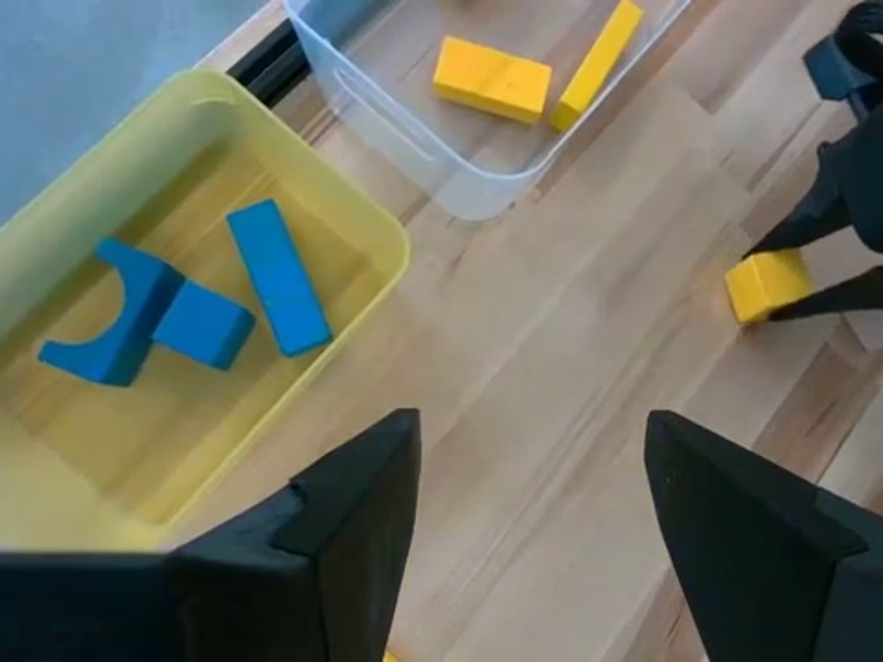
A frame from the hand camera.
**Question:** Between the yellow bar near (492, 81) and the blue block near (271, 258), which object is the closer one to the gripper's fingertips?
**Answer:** the blue block

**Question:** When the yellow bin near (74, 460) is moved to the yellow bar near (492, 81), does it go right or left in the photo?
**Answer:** right

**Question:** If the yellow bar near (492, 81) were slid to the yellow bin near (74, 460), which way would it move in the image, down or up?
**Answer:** down

